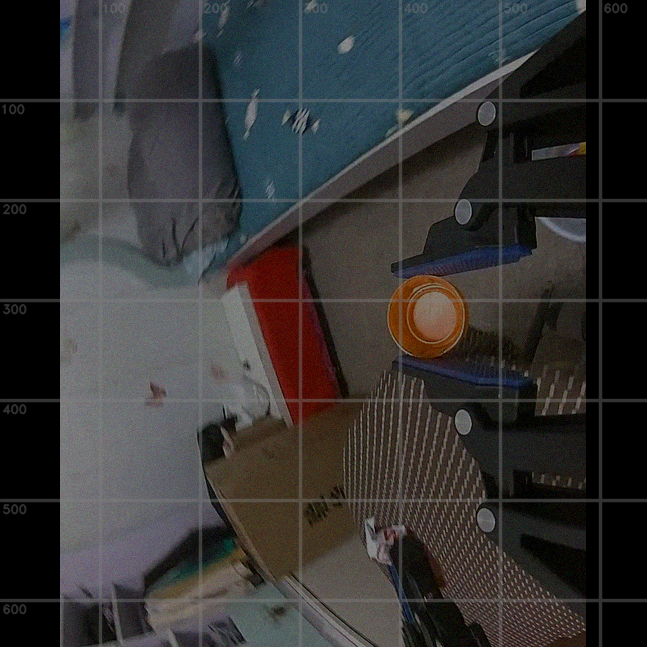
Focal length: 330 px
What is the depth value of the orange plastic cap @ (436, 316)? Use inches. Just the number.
4.4
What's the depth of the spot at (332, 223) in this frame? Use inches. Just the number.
54.7
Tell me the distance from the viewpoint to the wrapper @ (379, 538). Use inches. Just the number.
5.8
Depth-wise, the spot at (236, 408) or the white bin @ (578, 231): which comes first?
white bin @ (578, 231)
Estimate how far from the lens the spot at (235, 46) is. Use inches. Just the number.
32.9
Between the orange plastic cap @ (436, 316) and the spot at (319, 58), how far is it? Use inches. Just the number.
30.6
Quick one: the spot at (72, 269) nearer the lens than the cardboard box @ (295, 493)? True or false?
False
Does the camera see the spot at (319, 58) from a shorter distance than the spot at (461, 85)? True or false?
False
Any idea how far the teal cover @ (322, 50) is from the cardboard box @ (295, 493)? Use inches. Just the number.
52.0
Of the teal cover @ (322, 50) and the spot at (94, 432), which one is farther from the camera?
spot at (94, 432)
